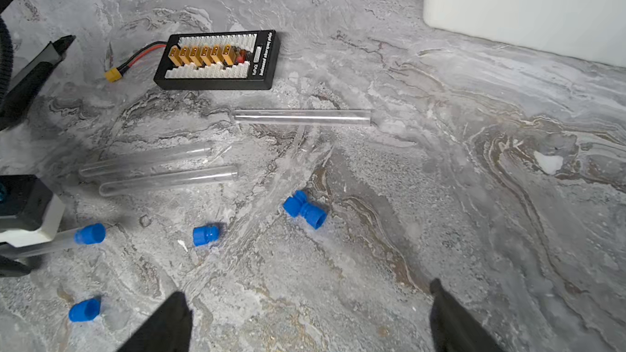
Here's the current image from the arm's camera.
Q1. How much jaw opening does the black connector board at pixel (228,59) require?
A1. 6.9 cm

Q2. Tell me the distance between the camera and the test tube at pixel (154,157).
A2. 33.8 cm

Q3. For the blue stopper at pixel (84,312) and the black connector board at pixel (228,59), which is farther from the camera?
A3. The black connector board

